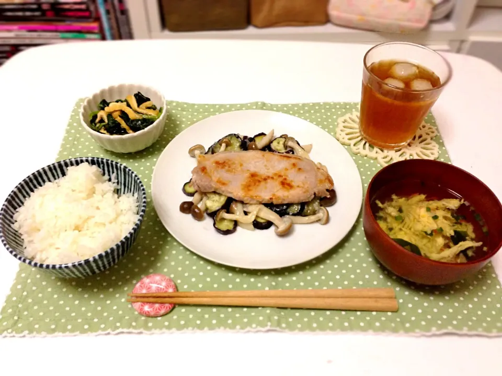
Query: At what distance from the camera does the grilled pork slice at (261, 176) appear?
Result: 53.8 centimetres
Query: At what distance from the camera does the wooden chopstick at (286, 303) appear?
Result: 47.9 centimetres
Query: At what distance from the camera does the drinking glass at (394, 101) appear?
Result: 57.7 centimetres
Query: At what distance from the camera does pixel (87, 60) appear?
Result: 74.1 centimetres
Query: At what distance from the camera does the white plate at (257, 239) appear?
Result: 51.5 centimetres
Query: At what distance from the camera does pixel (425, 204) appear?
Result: 51.6 centimetres
